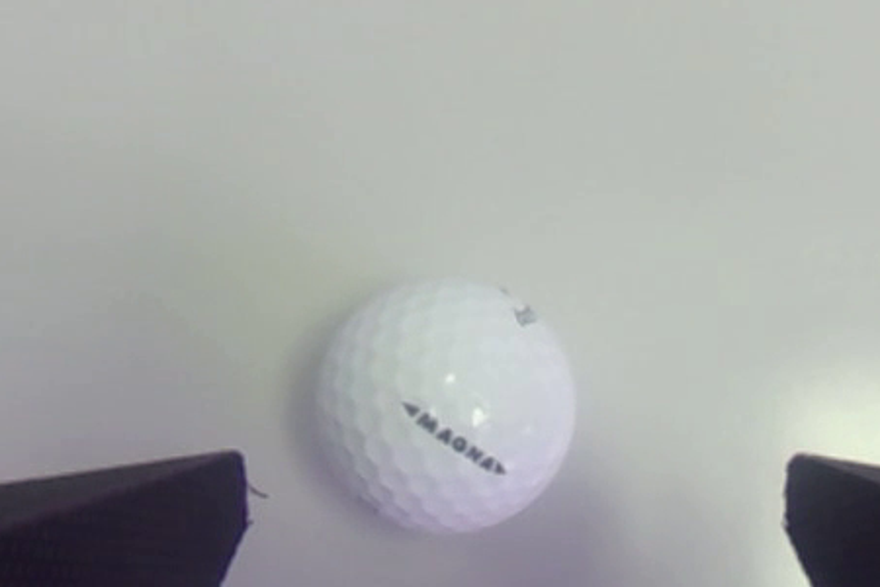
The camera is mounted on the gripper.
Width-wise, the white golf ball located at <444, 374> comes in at 4.1 centimeters.
